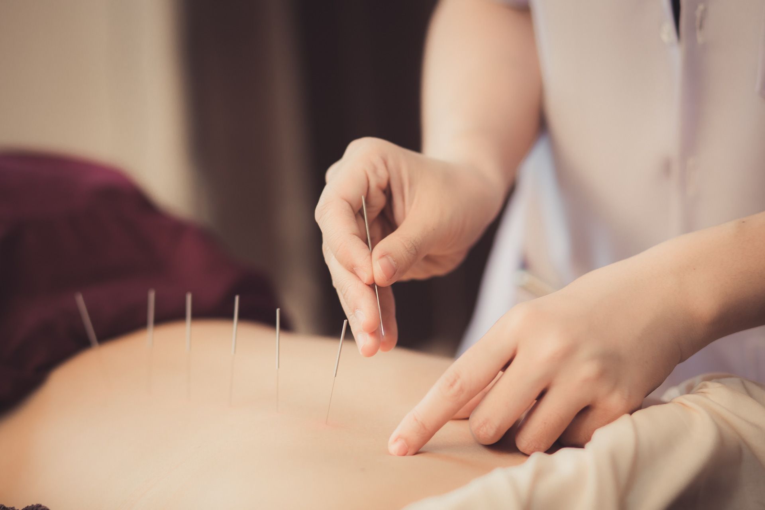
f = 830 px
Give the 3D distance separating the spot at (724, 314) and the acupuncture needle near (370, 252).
14.9 cm.
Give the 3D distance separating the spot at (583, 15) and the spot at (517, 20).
7.6 cm.
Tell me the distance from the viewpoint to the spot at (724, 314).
33.8 cm.
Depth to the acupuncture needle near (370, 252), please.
36.0 cm.
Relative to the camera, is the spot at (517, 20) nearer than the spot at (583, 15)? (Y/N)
N.
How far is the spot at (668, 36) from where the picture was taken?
40.2 cm.
